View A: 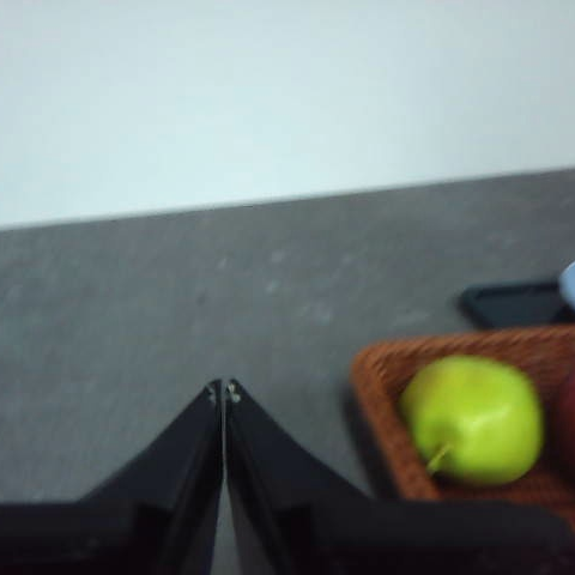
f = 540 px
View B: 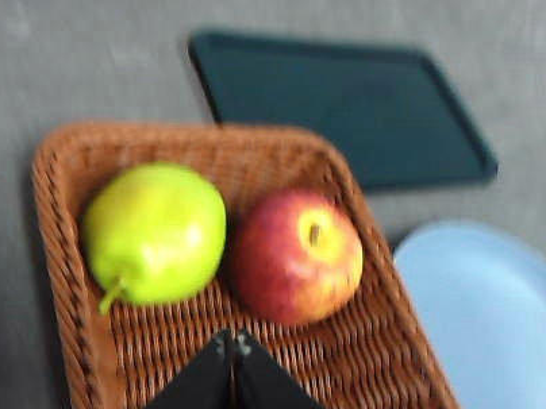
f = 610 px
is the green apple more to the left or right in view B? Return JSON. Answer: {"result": "left"}
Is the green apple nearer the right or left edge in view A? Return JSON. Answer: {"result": "right"}
